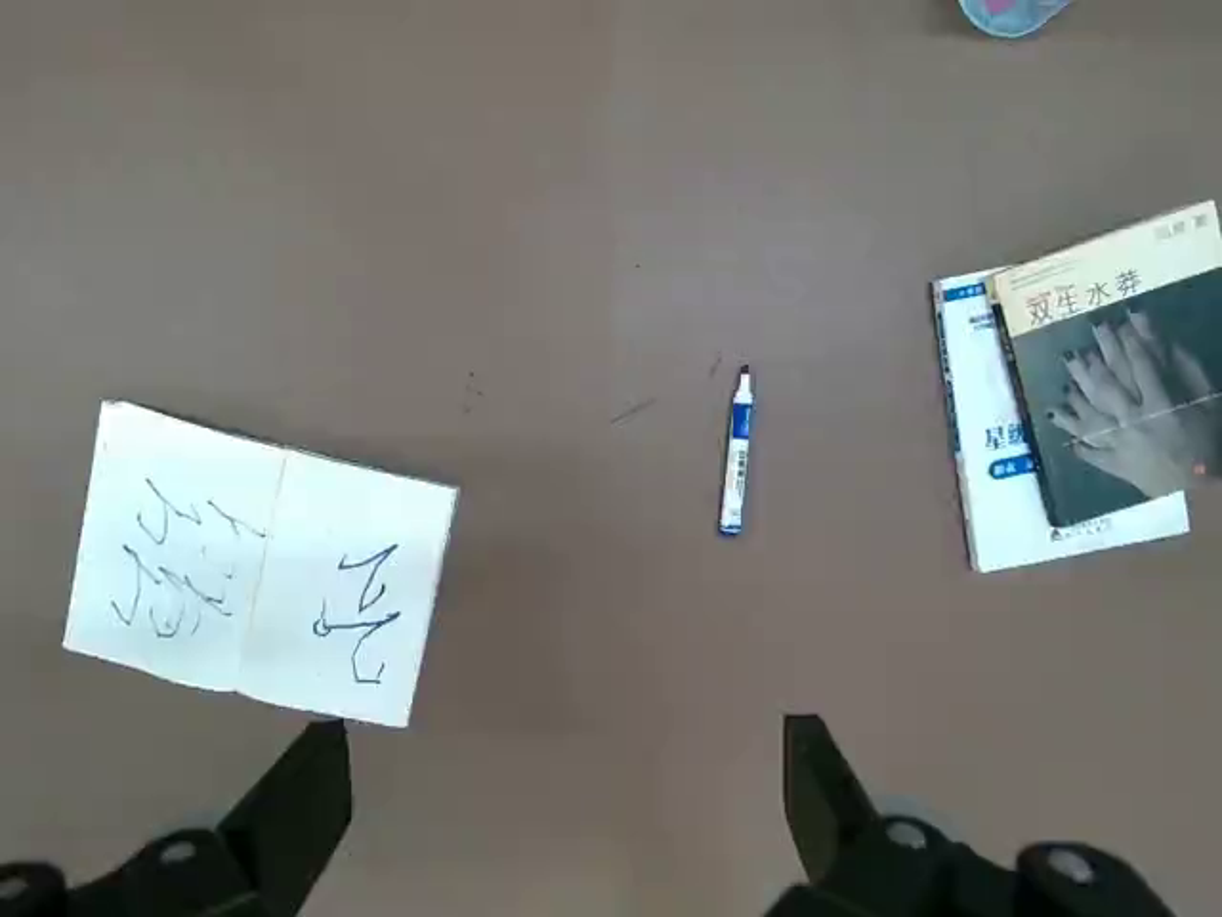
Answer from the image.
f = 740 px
Let me know whether the page at pixel (180, 501) exceeds 0.2 meters in width. Write 1 for yes and 0 for no. 0
Give an estimate of the overall length of the page at pixel (180, 501). A rough figure will do. 0.21 meters
How far is it from the slim blue-and-white marker at pixel (745, 402) over to the page at pixel (180, 501)? A rough figure will do. 0.46 meters
